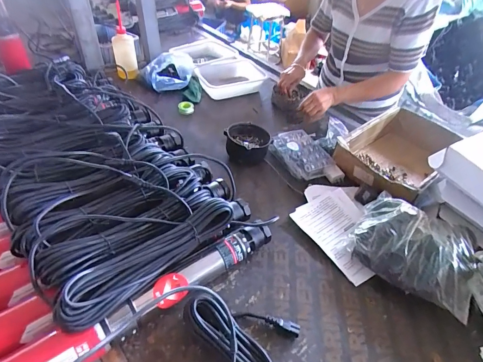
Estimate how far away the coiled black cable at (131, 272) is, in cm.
57.9
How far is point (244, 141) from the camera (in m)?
0.912
